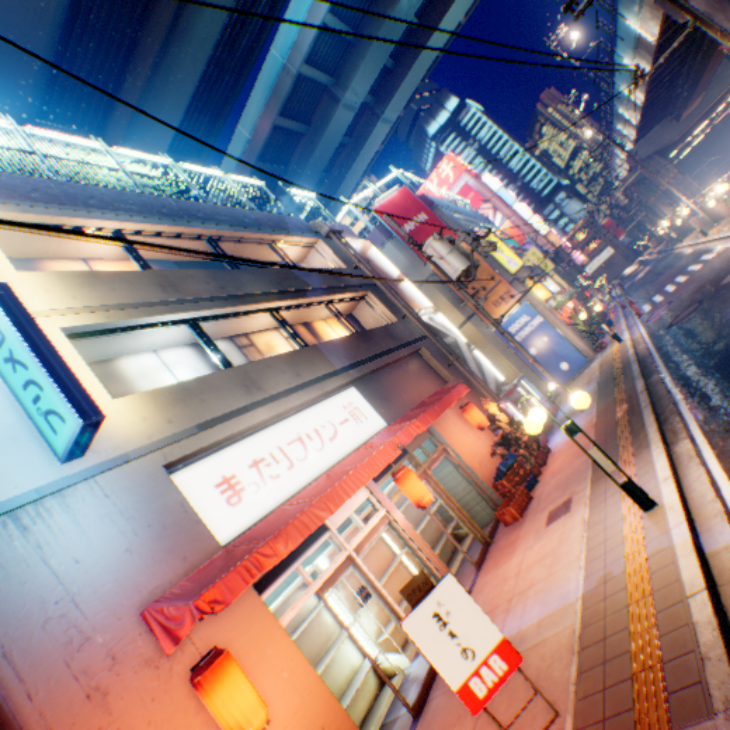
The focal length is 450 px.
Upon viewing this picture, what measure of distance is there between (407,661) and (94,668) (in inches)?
236

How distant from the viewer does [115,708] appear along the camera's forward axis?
489cm

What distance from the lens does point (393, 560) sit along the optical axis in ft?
35.7

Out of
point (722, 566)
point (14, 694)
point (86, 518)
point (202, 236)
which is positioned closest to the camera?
point (14, 694)

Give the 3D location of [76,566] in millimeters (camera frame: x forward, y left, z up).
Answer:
(5533, 3416, -2383)

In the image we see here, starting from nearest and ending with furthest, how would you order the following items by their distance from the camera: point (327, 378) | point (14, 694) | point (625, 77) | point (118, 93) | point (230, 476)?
point (14, 694)
point (230, 476)
point (327, 378)
point (118, 93)
point (625, 77)

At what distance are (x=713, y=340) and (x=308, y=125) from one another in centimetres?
2981

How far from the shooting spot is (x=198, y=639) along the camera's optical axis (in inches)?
227

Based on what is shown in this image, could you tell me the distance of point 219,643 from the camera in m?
5.88

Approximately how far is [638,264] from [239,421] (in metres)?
72.5

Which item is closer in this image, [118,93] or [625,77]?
[118,93]

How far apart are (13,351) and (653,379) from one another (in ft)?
47.0

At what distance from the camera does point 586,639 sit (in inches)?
211

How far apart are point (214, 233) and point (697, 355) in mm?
13605

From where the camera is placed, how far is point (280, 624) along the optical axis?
21.4 ft

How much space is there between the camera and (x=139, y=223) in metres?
11.1

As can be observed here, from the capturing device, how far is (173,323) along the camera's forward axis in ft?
31.9

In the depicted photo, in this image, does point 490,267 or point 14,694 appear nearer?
point 14,694

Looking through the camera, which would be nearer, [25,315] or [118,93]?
[25,315]

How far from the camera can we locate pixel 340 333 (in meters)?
15.8

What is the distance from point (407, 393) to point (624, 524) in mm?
7904

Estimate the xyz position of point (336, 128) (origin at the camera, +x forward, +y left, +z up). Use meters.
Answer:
(31.98, 2.04, 17.08)

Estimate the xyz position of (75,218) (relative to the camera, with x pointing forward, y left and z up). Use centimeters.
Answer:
(982, 623, 317)
